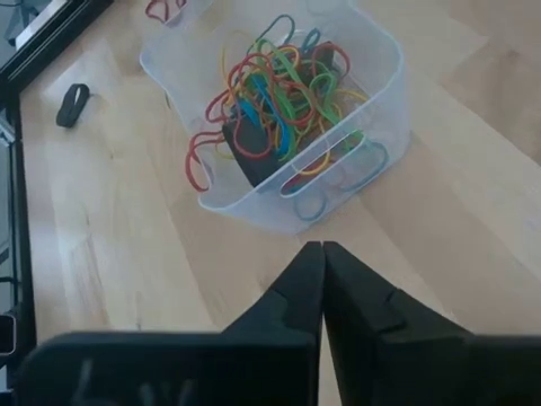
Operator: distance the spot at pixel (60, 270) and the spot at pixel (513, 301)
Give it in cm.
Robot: around 39.8 cm
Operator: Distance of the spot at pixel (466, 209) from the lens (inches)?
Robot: around 8.4 in
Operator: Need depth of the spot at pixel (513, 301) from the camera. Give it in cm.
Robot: around 18.6 cm
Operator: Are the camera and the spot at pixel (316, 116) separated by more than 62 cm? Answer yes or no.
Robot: no
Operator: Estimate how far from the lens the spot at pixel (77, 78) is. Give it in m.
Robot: around 0.534 m
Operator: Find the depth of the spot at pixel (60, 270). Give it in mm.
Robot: around 386 mm
